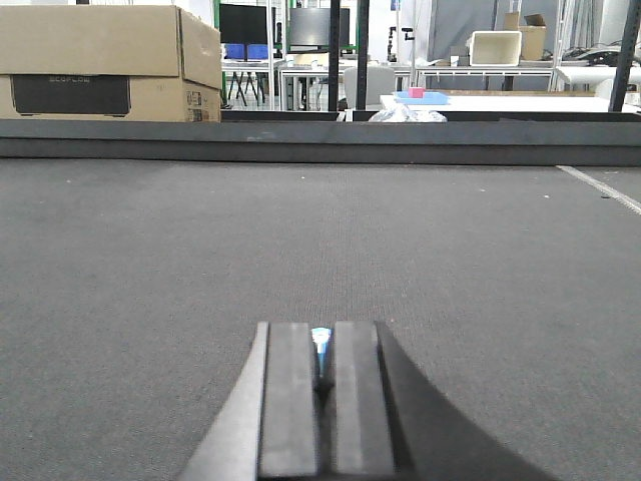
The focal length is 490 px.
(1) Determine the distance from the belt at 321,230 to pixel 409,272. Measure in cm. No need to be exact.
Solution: 15
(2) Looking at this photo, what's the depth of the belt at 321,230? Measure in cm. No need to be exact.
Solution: 64
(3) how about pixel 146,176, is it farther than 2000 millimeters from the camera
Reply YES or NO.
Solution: NO
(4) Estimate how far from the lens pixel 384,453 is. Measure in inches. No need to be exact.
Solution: 3
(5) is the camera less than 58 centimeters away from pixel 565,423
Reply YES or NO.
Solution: YES
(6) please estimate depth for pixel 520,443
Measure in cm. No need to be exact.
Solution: 30
